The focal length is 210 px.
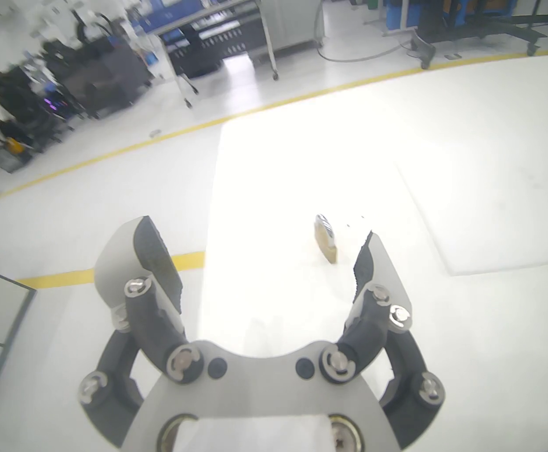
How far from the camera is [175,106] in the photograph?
256.1 centimetres

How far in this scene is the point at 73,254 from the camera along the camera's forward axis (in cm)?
140.4

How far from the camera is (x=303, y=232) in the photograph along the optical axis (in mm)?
287

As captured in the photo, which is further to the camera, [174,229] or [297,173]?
[174,229]

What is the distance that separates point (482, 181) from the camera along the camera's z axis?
0.27 metres

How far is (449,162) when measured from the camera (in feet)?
0.98

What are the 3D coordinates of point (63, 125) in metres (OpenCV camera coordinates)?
(-3.967, -1.902, 3.516)

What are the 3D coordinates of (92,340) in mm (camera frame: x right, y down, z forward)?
(-910, 576, 965)

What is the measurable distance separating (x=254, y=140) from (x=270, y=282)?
11.93 inches

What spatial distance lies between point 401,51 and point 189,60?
2166 millimetres

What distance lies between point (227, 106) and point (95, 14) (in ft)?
8.25

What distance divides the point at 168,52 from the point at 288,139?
262.9 cm

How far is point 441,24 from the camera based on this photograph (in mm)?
1621

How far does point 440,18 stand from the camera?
1.57 metres

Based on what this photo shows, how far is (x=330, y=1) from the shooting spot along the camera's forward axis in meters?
3.88

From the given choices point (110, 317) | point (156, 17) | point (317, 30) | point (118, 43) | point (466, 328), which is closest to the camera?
point (466, 328)

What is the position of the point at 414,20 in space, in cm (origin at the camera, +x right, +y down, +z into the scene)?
(156.7, -228.6, 214.7)

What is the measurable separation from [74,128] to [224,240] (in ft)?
16.05

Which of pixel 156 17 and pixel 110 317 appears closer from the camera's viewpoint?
pixel 110 317

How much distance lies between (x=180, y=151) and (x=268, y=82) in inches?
49.69

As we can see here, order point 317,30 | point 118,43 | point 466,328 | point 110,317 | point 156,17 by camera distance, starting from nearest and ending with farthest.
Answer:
point 466,328, point 110,317, point 156,17, point 317,30, point 118,43

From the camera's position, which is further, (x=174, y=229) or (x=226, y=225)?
(x=174, y=229)

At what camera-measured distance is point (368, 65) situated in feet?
6.29
